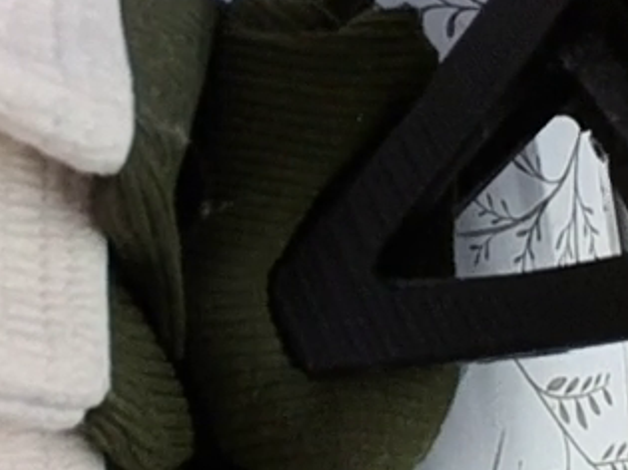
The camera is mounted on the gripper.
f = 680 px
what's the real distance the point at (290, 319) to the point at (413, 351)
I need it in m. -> It comes to 0.016 m.
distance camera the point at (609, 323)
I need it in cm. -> Around 7.6 cm.
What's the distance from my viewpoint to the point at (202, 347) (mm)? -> Its depth is about 82 mm.
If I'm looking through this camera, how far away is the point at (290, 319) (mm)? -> The point at (290, 319) sits about 86 mm away.
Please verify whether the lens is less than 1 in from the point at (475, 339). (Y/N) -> N.
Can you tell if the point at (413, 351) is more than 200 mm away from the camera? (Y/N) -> N.
